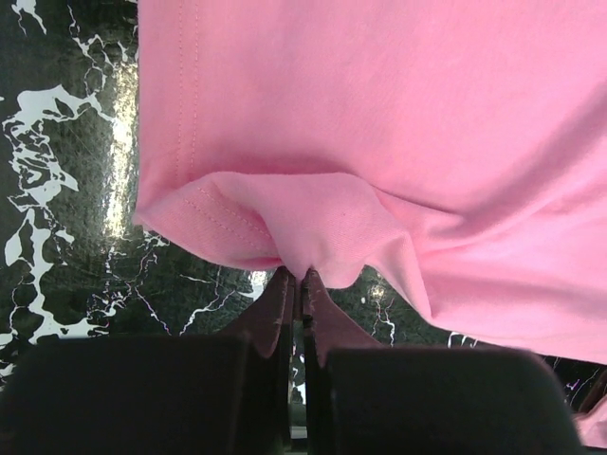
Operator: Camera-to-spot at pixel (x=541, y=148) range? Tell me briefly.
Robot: The depth is 7.8 in.
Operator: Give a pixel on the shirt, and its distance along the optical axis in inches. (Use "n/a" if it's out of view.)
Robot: (x=379, y=114), 6.8 in
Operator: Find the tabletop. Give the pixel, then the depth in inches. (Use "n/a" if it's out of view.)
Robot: (x=66, y=189), 6.3 in
